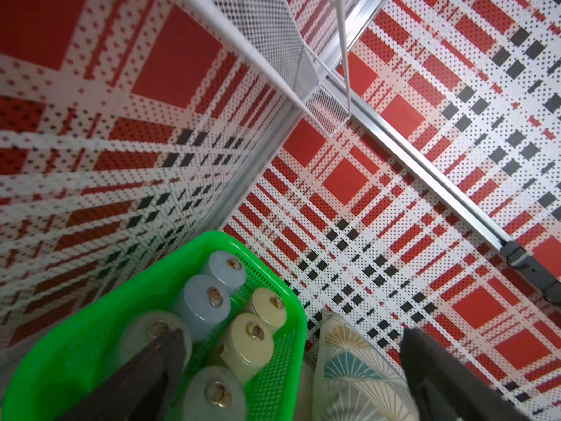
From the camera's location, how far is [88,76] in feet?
0.516

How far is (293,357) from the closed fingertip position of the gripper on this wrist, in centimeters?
35.0

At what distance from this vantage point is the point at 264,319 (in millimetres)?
422

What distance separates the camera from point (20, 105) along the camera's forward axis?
0.141 m

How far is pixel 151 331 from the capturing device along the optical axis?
0.278 metres

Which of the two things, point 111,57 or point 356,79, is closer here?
point 111,57

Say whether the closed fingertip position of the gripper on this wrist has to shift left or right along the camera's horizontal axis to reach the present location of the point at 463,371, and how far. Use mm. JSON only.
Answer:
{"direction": "right", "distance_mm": 50}

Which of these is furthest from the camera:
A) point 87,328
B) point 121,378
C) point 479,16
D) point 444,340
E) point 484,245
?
point 444,340

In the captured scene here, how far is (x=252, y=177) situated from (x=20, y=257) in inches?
13.95

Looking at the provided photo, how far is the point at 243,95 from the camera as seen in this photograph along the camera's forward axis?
31.7cm

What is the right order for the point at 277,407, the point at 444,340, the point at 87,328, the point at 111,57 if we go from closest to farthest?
1. the point at 111,57
2. the point at 87,328
3. the point at 277,407
4. the point at 444,340

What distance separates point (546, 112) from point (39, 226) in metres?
0.685

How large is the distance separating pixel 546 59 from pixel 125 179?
2.050 ft

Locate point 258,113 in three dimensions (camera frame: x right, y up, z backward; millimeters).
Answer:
(-36, 153, -398)

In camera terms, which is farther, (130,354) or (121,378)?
(130,354)

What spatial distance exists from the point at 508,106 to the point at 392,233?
0.914 feet

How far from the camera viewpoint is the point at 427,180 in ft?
1.378

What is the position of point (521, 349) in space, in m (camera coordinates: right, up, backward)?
(0.490, -0.265, -0.461)

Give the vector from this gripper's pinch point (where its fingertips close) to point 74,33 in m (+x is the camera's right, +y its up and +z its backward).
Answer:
(-0.119, 0.142, -0.040)

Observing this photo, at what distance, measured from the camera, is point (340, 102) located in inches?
15.33

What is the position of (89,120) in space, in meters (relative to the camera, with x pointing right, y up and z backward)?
(-0.141, 0.063, -0.179)

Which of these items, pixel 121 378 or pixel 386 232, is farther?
pixel 386 232

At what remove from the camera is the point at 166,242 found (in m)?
0.484

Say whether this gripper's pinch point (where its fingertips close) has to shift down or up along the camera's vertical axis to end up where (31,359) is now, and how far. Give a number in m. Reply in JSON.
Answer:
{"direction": "down", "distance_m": 0.069}

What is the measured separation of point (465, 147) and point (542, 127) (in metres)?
0.112

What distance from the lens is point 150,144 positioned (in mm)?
247

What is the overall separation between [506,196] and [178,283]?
1.966 ft
